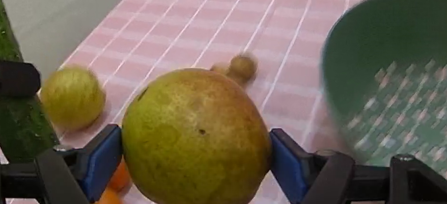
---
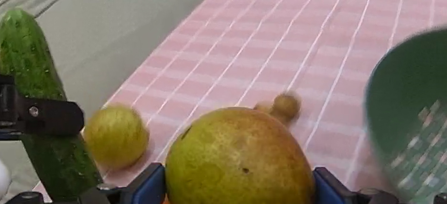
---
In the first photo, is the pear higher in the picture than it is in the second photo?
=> yes
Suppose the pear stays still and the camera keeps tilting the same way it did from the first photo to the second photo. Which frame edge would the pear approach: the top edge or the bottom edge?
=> the bottom edge
